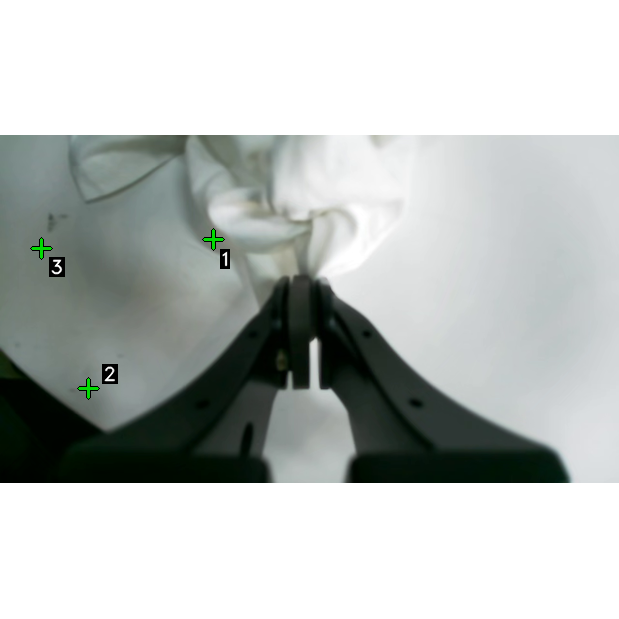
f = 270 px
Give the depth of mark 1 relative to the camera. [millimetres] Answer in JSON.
{"answer_mm": 151}
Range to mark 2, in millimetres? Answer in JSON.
{"answer_mm": 154}
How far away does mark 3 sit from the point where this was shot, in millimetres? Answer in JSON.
{"answer_mm": 176}
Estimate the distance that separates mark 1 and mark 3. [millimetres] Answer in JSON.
{"answer_mm": 129}
